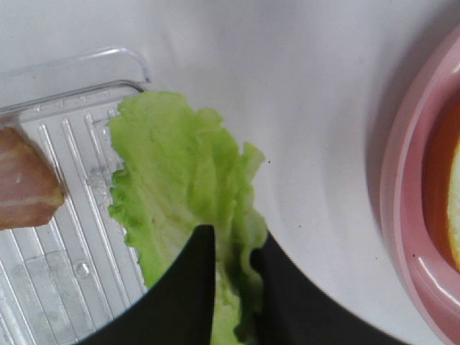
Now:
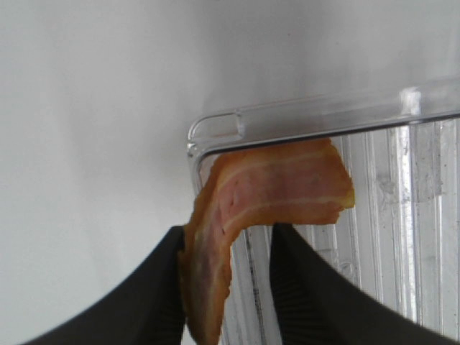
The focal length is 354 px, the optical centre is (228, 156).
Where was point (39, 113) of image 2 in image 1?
out of view
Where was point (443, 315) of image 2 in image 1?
hidden
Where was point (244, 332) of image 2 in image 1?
out of view
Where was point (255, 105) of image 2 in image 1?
out of view
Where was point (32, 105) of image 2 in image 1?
out of view
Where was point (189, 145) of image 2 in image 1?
out of view
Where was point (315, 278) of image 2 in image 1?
on the gripper
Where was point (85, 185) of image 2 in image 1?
out of view
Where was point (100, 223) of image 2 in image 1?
out of view
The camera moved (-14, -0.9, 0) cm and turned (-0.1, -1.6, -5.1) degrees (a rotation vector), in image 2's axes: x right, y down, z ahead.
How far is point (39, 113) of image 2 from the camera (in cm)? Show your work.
Same point in image 1: out of view, so can't triangulate
Depth ≈ 17.4 cm
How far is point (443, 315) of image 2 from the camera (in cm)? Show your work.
Same point in image 1: hidden, so can't triangulate
Depth ≈ 20.0 cm
